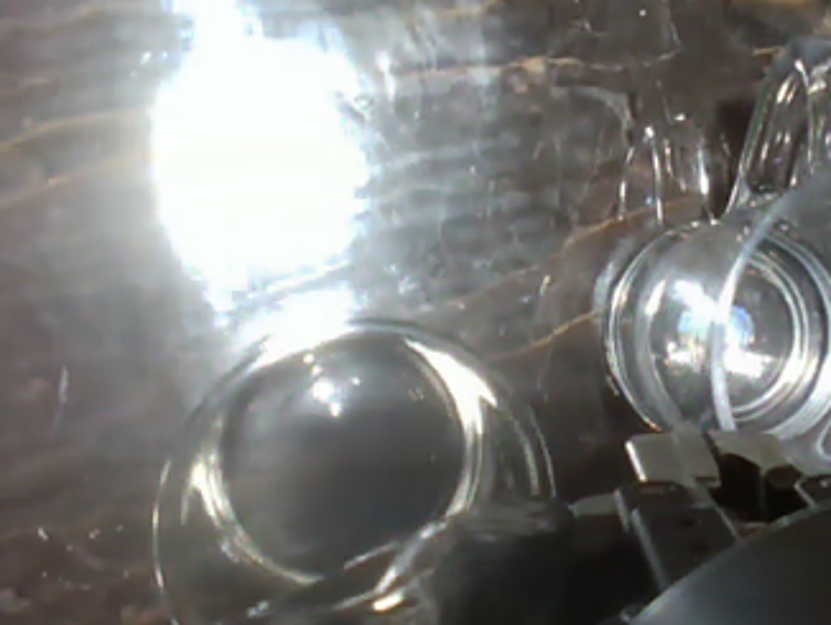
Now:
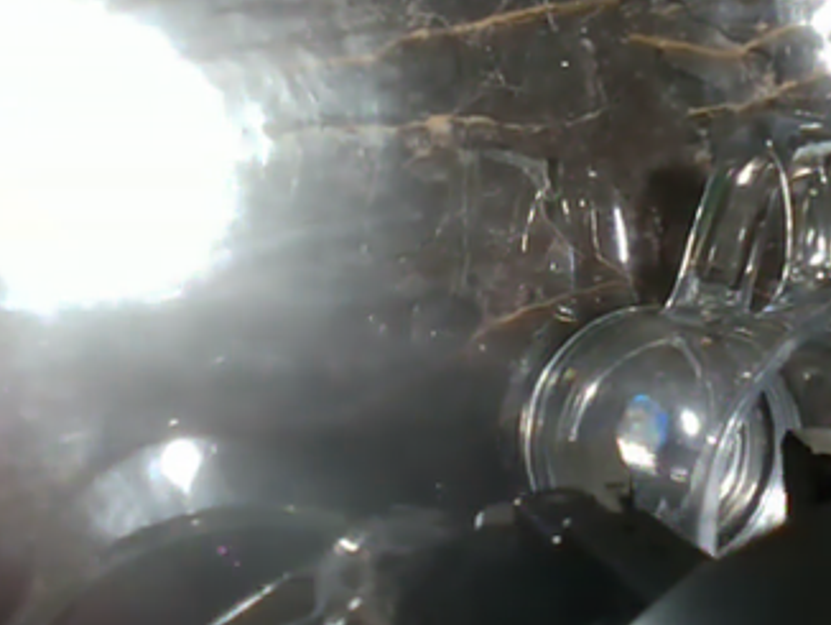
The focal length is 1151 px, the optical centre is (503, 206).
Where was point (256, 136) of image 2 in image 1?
[384, 77]
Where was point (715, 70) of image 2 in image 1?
[777, 15]
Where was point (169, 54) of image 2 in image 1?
[315, 11]
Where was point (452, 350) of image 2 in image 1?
[547, 254]
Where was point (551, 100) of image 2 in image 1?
[631, 44]
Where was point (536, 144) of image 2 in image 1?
[618, 81]
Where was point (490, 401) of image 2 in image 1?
[582, 297]
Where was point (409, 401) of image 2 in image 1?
[511, 296]
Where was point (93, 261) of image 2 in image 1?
[257, 177]
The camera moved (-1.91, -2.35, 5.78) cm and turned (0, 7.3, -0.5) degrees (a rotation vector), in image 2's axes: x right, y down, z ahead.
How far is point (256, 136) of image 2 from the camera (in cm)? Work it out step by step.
Match in image 1: (384, 77)
Lens distortion: small
With the camera's turn undone = (384, 77) rotated by (0, -7.3, 0.5) degrees = (234, 73)
Shift in y = 73 - 136 = -63 px
Pixels from centre = 73 - 206 = -133 px
Depth = (focal length * move down - pixels from centre * move ahead) / shift = (1151 * (-2.35) - (-133) * 5.78) / (-63) = (-2704.85 - (-768.74)) / (-63) = -1936.11 / (-63) = 30.7 cm
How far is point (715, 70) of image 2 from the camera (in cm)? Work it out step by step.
Match in image 1: (777, 15)
Lens distortion: small
With the camera's turn undone = (777, 15) rotated by (0, -7.3, 0.5) degrees = (627, 21)
Shift in x = 627 - 715 = -88 px
Pixels from centre = 627 - 503 = 124 px
Depth = (focal length * move right - pixels from centre * move ahead) / shift = (1151 * (-1.91) - 124 * 5.78) / (-88) = (-2198.41 - 716.72) / (-88) = -2915.13 / (-88) = 33.1 cm
